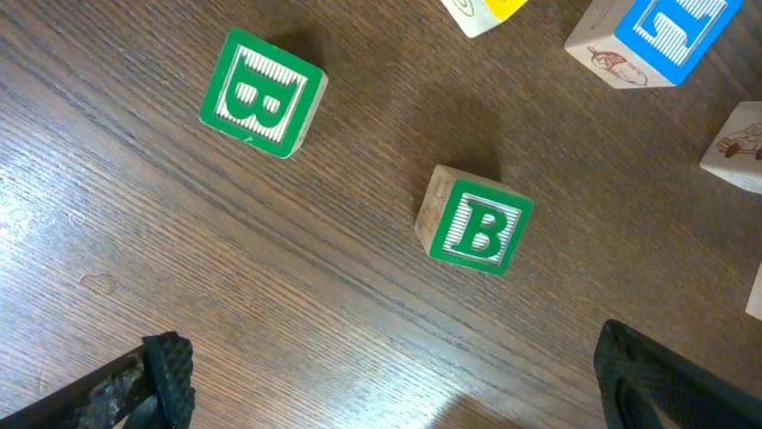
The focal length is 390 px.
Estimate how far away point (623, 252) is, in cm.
17.6
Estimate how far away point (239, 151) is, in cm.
15.1
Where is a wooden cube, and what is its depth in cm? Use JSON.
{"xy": [478, 22], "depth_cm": 12.9}
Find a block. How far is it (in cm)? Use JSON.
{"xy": [266, 91], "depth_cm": 11.7}
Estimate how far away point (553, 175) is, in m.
0.163
